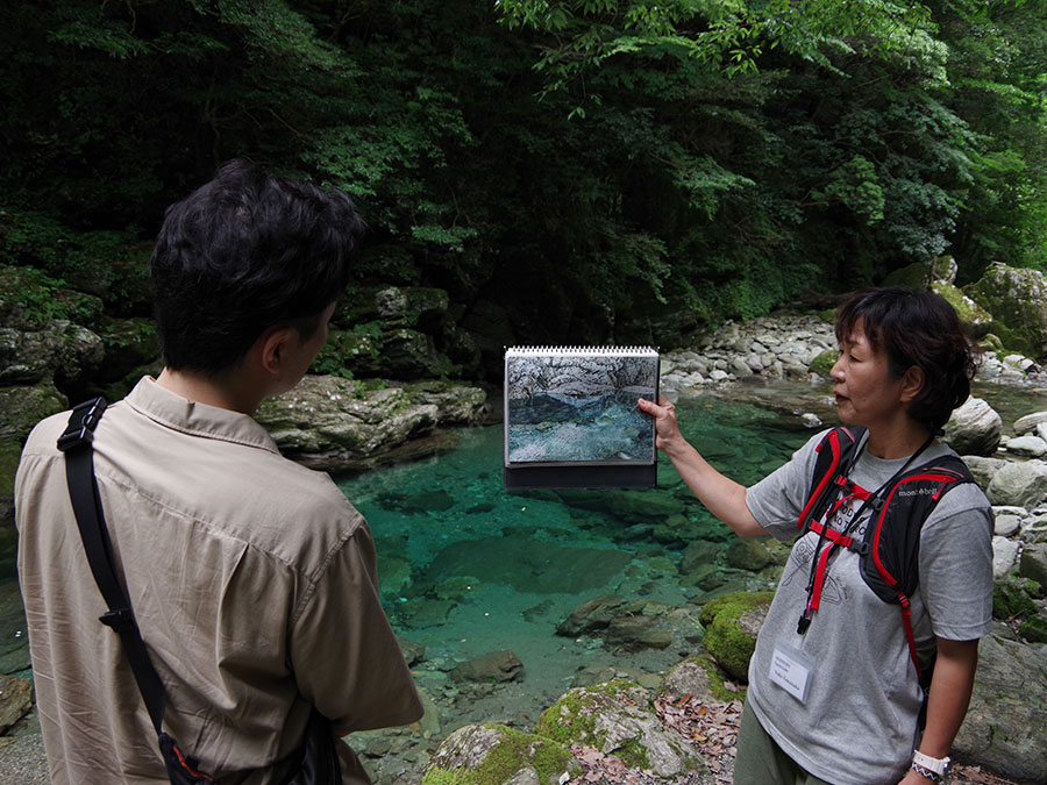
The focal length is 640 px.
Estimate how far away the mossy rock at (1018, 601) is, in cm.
407.4
